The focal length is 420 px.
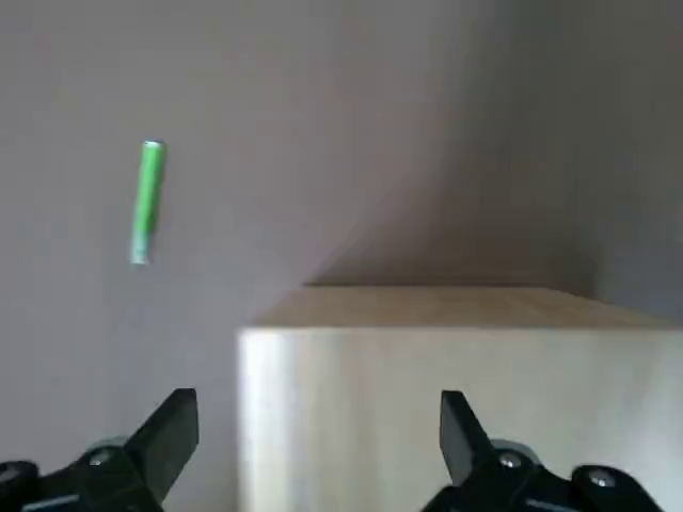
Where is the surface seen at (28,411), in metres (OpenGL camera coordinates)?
(-0.356, -0.169, -0.464)

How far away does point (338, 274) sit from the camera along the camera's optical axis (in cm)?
43.6

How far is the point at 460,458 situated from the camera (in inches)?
4.42

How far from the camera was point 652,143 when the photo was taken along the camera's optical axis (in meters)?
0.410

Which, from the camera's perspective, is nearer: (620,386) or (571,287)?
(620,386)

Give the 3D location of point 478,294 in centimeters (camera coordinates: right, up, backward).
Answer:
(12.1, -3.0, -37.0)

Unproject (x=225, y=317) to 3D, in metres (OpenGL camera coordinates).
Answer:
(-0.127, -0.060, -0.446)

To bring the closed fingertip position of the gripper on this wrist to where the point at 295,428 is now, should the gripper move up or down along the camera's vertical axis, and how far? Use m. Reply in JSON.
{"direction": "down", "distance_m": 0.043}

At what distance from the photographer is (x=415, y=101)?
422 mm

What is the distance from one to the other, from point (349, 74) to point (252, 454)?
362 millimetres

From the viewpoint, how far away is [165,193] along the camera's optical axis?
442 mm

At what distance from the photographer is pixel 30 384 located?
462mm

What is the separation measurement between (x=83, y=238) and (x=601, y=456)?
500mm

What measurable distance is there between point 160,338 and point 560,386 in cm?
39.1

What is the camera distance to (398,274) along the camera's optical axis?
0.433 m

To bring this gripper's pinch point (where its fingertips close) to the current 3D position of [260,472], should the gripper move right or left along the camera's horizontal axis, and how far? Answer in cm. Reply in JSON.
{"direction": "left", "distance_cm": 3.9}

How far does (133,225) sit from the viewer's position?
44.6 centimetres

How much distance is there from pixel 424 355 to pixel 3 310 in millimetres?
485

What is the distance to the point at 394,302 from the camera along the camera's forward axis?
32.6cm

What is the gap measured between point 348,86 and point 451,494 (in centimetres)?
41.3

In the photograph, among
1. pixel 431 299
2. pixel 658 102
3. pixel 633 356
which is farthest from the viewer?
pixel 658 102

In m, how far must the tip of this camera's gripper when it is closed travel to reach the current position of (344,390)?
0.077

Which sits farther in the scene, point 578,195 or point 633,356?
point 578,195

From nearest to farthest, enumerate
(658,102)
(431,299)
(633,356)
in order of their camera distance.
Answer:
(633,356), (431,299), (658,102)

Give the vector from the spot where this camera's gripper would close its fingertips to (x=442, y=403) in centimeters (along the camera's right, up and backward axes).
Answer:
(4.0, 0.5, 2.3)

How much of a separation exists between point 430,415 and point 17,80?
0.535 meters

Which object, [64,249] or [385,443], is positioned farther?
[64,249]
